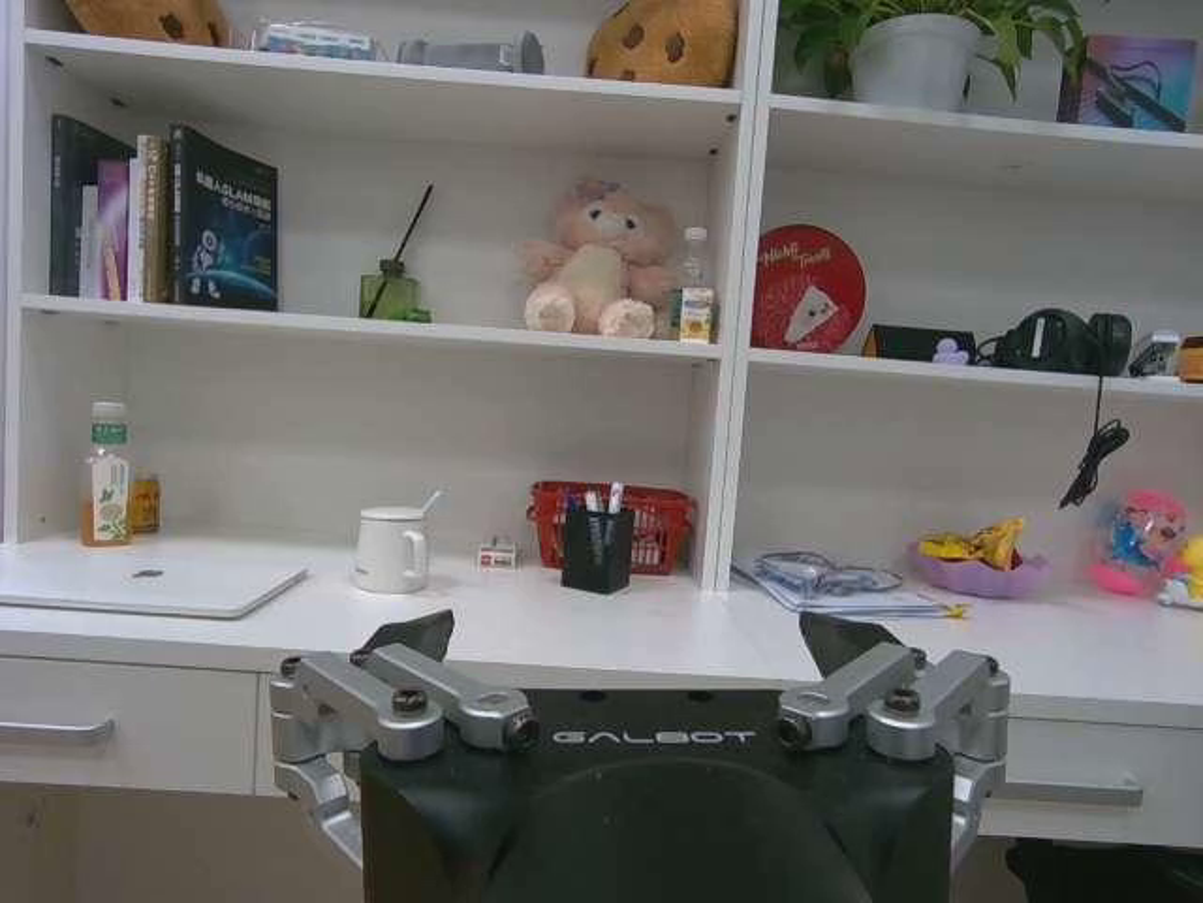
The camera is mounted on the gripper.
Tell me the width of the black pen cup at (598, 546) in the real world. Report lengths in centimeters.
9.4 cm wide.
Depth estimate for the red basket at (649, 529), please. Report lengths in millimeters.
It's roughly 1104 mm from the lens.
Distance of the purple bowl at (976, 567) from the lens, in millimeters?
It's 1092 mm away.
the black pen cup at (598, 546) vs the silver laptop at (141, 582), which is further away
The black pen cup is further away.
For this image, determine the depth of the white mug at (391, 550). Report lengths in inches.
35.6 in.
